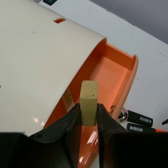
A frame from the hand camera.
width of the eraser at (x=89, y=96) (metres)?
0.013 m
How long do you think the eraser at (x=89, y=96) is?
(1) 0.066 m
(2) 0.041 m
2
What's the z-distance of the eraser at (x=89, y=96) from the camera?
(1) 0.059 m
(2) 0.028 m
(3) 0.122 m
3
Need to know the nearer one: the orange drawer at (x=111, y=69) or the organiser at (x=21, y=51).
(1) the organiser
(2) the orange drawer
1
